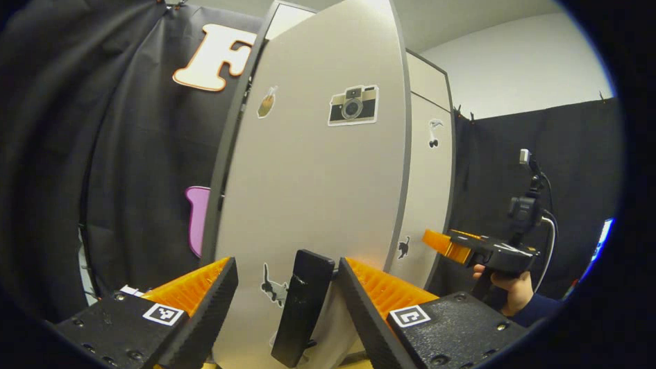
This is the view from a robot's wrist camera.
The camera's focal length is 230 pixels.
Is point column 110, row 105 at less than 0.8 m from the camera?

Yes

Estimate depth: point column 436, row 42. Report lengths in metres.

1.455 m

Which one is deeper in the image, point column 275, row 286 or point column 119, row 254?

Point column 119, row 254

When you look at this photo, can you tell me which of the two, point column 315, row 203 or point column 225, row 191, is positioned farther away from the camera that took it?

Point column 225, row 191

Give me the range from the camera to point column 251, row 155. Report lengths in metres.

0.264 m

Measure point column 251, row 155 to point column 315, row 203, straight line. Report lengths in metres.

0.130 m

